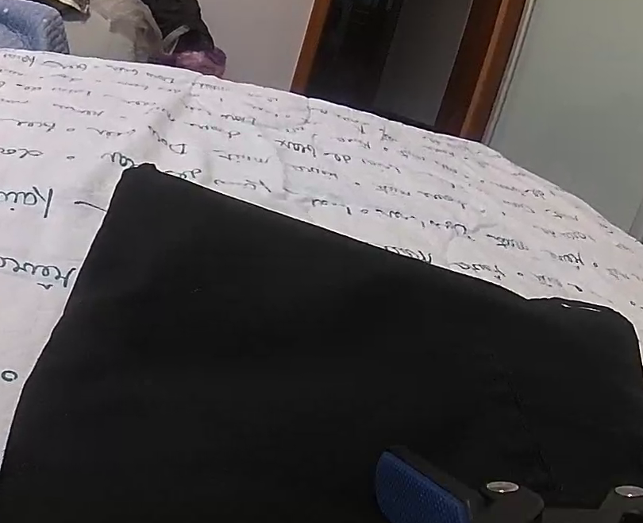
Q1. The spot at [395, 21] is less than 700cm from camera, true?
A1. yep

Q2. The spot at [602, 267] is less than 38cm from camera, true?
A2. nope

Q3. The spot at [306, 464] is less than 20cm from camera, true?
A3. yep

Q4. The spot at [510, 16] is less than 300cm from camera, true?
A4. yep

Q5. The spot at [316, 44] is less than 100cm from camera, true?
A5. nope

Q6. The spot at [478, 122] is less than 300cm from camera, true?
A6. yep

